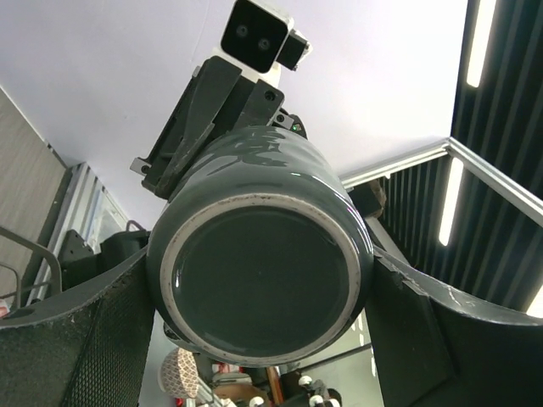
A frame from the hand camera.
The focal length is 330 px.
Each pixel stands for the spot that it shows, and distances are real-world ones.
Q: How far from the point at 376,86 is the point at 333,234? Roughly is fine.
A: 0.78 metres.
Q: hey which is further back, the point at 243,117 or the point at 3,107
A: The point at 3,107.
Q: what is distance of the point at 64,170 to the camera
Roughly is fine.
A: 0.65 metres.
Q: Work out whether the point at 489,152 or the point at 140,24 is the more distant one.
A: The point at 489,152.
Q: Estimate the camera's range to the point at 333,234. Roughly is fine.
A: 0.11 metres.
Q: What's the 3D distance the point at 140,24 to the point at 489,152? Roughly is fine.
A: 2.79 metres.
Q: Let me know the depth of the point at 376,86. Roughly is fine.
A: 0.79 metres.
